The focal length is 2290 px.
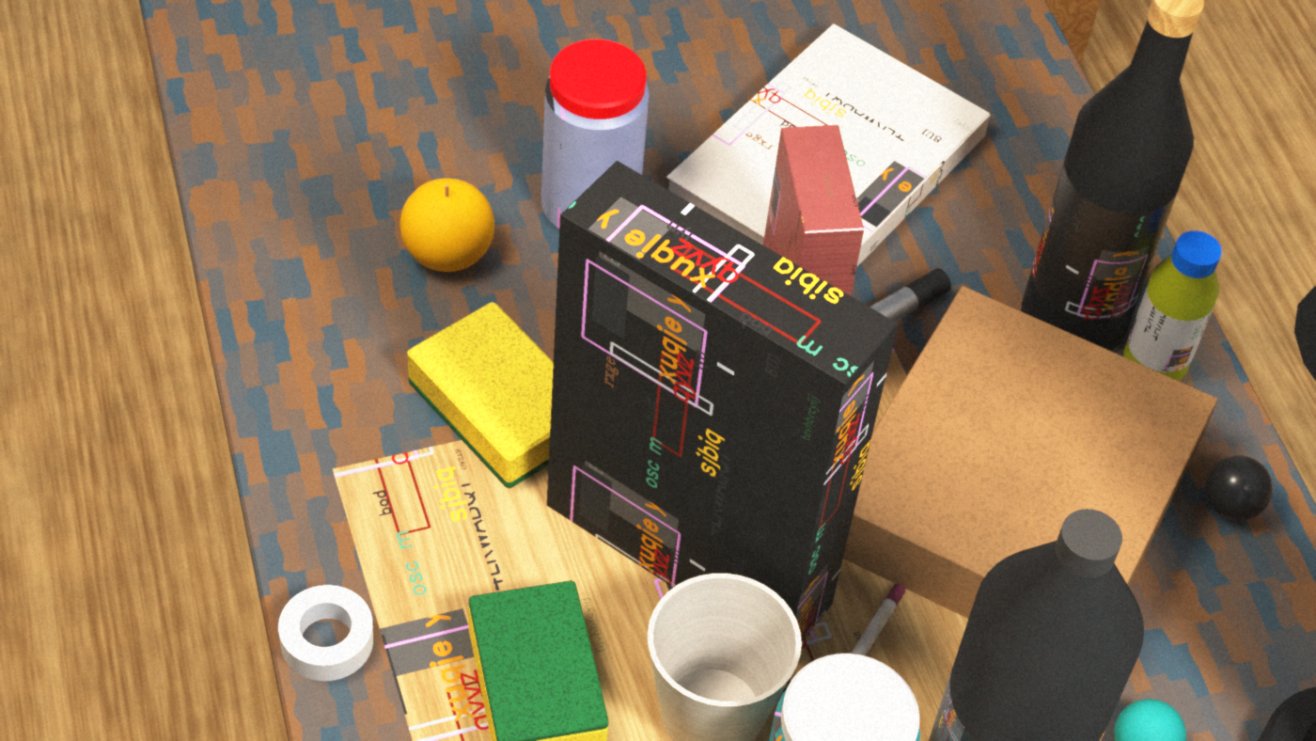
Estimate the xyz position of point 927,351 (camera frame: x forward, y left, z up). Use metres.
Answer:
(1.516, -0.178, 0.013)

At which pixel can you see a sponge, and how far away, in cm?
[537,665], 136.9 cm

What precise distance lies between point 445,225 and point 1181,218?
124.0cm

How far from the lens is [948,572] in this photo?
1.426m

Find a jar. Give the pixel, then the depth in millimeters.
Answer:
[590, 119], 1531 millimeters

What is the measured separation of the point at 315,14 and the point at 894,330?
69.5 centimetres

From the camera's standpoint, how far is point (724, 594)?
4.479ft

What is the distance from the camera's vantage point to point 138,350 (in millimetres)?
2349

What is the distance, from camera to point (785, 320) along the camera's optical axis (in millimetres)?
1223

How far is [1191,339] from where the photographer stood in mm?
1543

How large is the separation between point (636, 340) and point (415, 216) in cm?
32.1

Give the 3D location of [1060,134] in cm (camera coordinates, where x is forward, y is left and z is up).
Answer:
(172.1, -30.3, 17.8)

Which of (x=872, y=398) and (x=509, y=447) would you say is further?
(x=509, y=447)

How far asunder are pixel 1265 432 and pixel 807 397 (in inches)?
18.57

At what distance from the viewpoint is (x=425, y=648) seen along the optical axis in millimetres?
1413

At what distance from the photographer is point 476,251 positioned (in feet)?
5.154

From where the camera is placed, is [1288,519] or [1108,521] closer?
[1108,521]

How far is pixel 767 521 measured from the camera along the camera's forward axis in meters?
1.332

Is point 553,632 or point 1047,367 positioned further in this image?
point 1047,367
